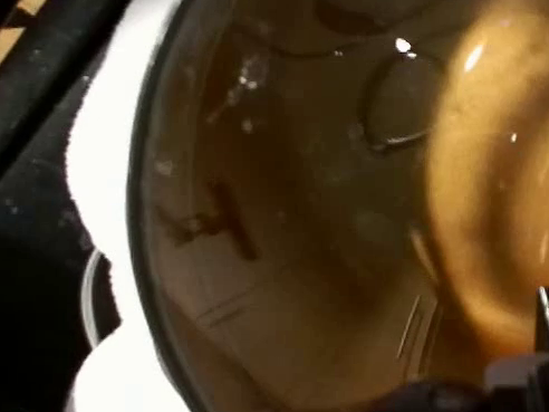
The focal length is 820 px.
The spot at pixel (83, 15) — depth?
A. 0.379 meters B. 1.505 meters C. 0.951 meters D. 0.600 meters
A
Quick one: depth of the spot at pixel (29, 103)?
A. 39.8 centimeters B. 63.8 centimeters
A
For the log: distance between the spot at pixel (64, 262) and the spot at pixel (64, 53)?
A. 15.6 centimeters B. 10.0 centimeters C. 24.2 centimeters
B
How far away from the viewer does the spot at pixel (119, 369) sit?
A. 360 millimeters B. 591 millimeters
A
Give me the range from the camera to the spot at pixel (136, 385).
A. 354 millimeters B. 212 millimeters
A
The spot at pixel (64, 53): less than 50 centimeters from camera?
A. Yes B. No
A
